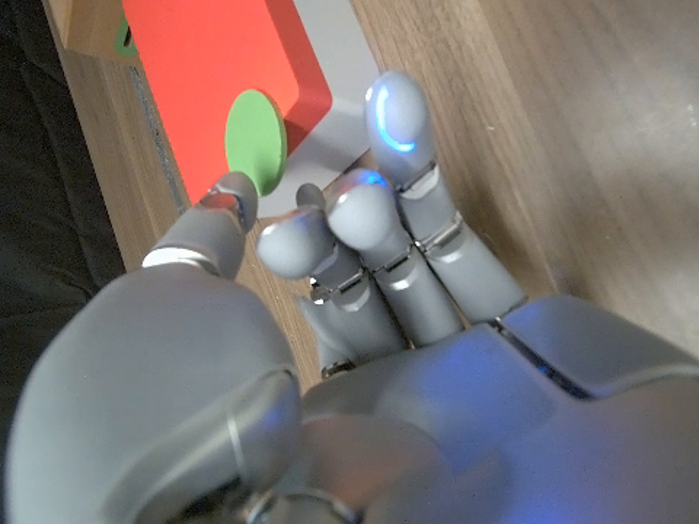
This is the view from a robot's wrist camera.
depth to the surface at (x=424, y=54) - 17.9 centimeters
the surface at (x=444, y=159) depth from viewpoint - 18.1 centimeters
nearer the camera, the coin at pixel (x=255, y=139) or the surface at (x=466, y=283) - the surface at (x=466, y=283)
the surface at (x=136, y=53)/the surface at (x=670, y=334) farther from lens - the surface at (x=136, y=53)
